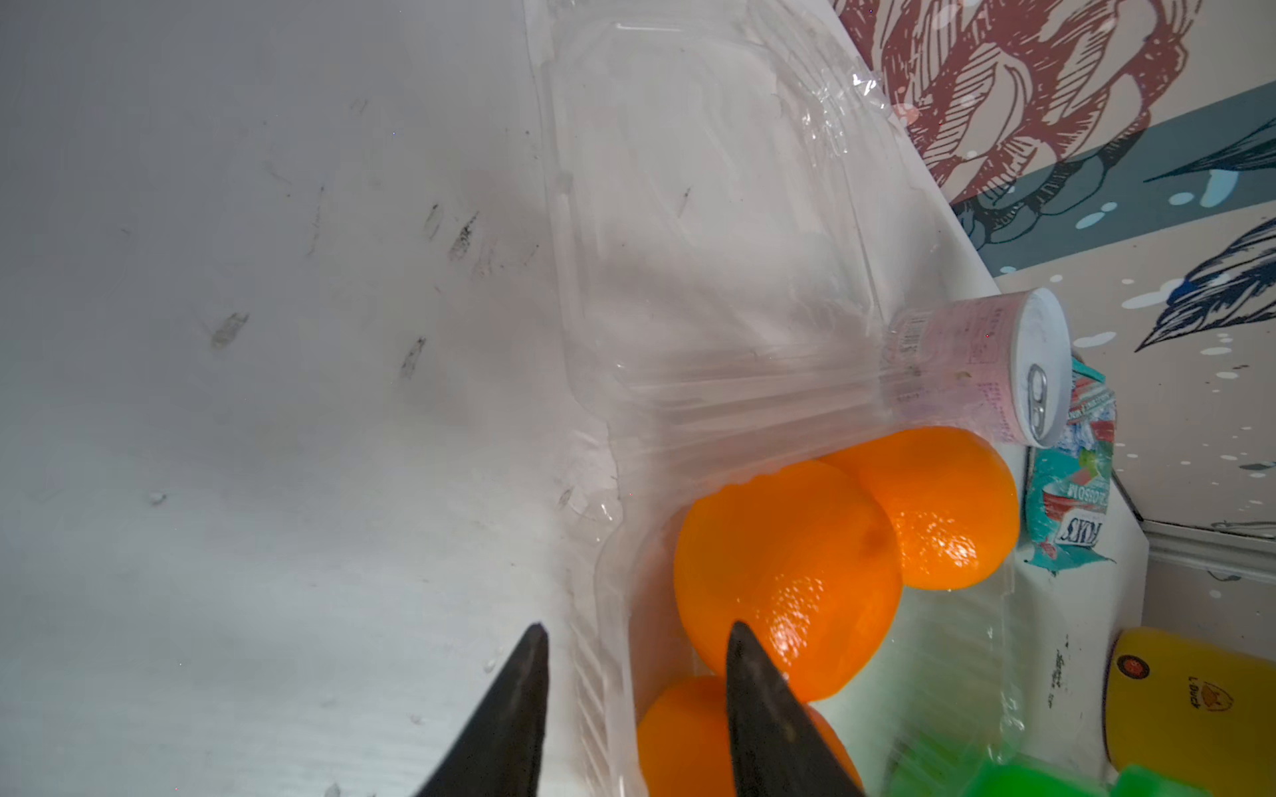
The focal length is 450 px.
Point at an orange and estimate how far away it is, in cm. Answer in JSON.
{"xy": [786, 557], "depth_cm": 12.6}
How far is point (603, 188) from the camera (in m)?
0.16
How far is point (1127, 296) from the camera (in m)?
0.36
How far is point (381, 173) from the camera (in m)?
0.12
